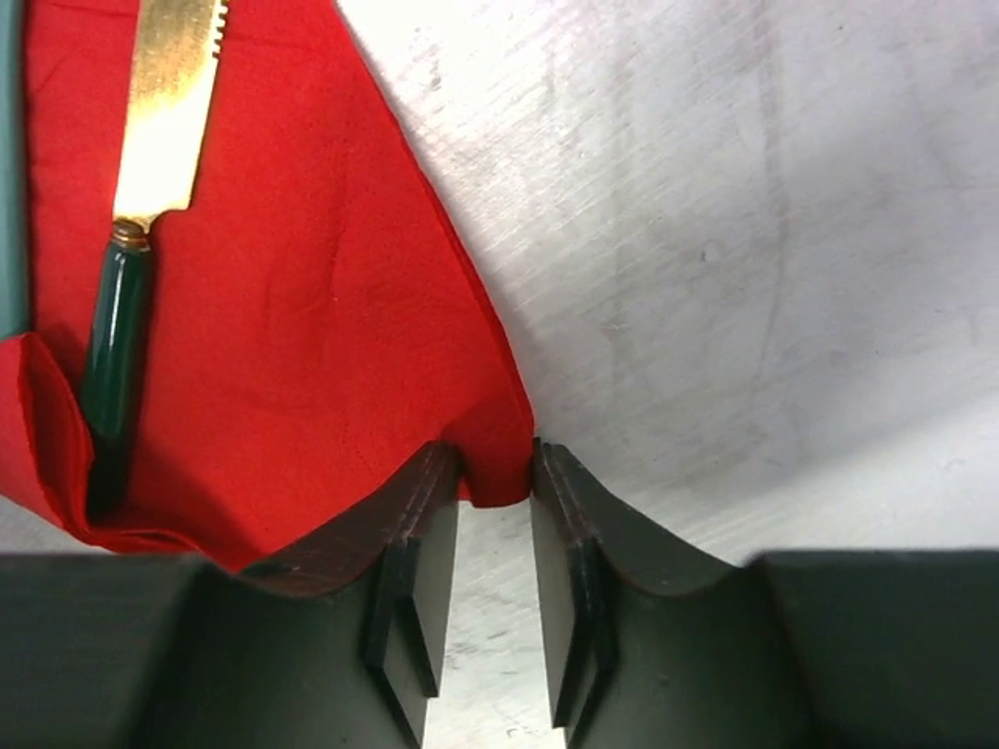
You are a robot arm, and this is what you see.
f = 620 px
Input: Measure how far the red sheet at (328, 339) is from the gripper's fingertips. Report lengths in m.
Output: 0.046
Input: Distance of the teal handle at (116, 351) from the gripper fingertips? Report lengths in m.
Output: 0.091
